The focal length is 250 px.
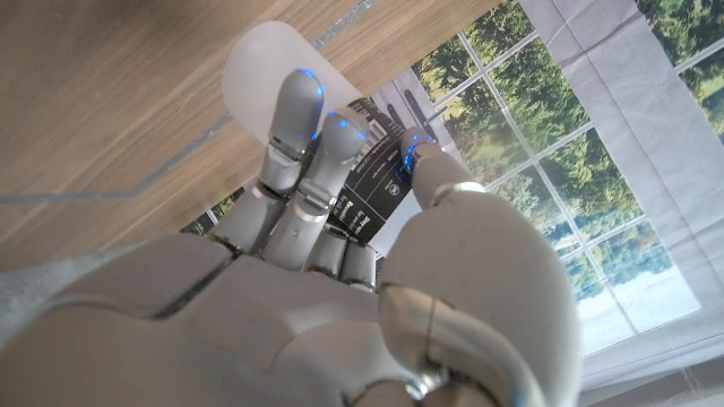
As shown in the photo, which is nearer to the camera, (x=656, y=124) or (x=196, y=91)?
(x=196, y=91)

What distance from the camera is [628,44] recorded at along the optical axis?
1.530 ft

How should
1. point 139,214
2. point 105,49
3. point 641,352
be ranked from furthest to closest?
point 641,352
point 139,214
point 105,49

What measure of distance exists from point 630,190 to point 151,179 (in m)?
0.84

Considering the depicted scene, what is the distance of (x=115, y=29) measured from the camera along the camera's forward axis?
18.0cm

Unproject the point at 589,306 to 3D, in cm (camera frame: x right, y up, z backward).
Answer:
(46.9, -18.3, -53.1)

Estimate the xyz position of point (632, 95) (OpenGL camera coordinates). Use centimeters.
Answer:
(49.9, 20.3, -47.4)

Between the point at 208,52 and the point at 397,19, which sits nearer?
the point at 208,52

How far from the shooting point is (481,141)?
53.7 cm

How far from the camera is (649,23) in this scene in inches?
17.97

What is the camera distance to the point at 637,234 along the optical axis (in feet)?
1.63

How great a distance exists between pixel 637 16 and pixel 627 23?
17 mm

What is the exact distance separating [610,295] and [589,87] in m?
0.39

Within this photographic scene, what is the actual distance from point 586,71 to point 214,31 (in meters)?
0.62

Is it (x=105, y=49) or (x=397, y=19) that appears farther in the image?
(x=397, y=19)

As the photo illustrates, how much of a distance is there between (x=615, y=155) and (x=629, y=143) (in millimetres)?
29

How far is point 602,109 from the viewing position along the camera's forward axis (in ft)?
1.59

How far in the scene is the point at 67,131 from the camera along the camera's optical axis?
0.753 ft

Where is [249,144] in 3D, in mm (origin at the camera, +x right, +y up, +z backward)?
(-207, 112, -448)

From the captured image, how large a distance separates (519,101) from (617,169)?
221 mm

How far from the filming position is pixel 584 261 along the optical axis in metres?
0.52

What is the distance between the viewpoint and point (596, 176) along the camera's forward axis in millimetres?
501

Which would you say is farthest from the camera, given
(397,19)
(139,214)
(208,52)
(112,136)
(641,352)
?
(641,352)
